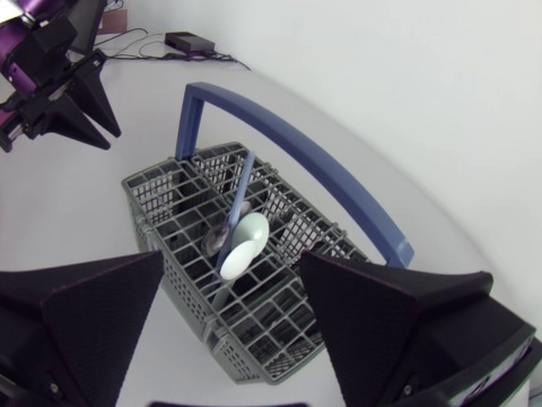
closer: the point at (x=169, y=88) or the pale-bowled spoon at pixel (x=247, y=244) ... the pale-bowled spoon at pixel (x=247, y=244)
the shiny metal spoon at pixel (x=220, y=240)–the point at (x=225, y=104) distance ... 9.9cm
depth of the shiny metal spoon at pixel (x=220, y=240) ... 17.9cm
